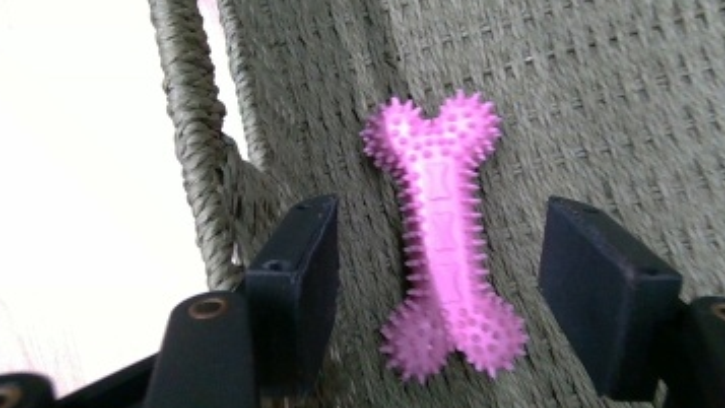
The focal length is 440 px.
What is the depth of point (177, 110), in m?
0.097
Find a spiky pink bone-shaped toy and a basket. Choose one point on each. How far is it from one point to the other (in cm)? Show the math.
Spiky pink bone-shaped toy: at (453, 315), depth ≈ 17.3 cm
Basket: at (644, 55), depth ≈ 20.8 cm
Offset across the image ≈ 14.8 cm
Depth offset = 20.8 − 17.3 = 3.5 cm
Distance = √(offset across the image² + depth offset²) = √(14.8² + 3.5²) = 15.2 cm
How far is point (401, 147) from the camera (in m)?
0.182
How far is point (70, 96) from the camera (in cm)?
23.4
